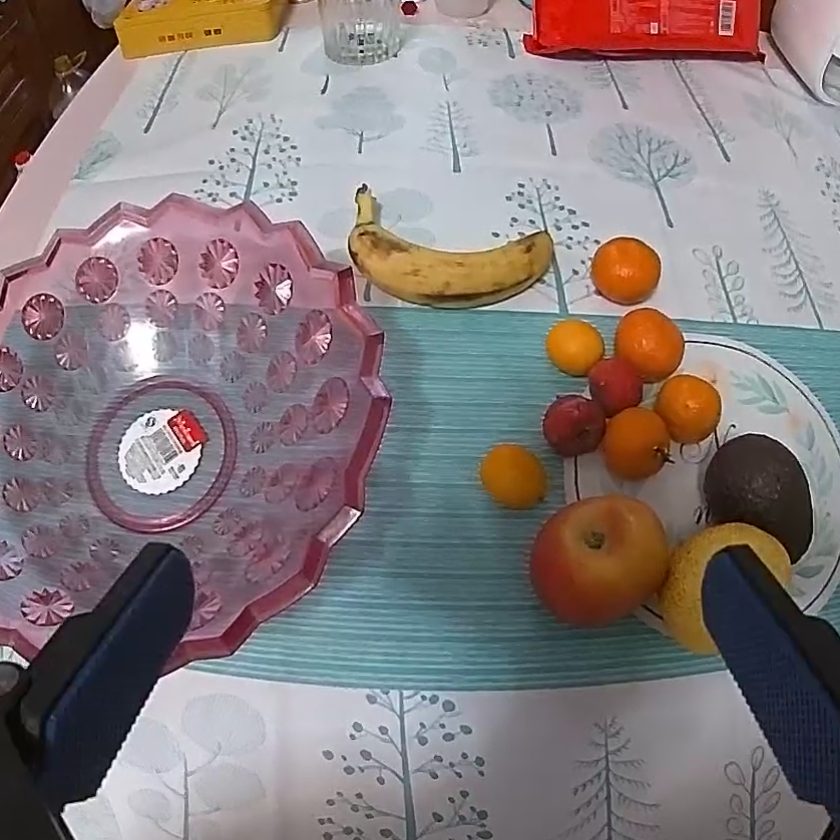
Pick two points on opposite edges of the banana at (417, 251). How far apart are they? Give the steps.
Physical size ≈ 12.5 cm
Opposite edges: (350, 234), (536, 281)
Size in pixels = sqrt((536 - 350)^2 + (281 - 234)^2) = 192 px
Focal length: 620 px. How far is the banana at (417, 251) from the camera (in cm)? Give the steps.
Distance = focal length * physical size / size in pixels = 620 * 12.5 / 192 = 40.4 cm
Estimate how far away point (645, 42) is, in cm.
54.3
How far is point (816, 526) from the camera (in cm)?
32.8
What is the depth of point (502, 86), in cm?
52.9
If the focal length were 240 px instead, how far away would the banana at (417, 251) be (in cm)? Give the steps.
Distance = focal length * physical size / size in pixels = 240 * 12.5 / 192 = 15.6 cm
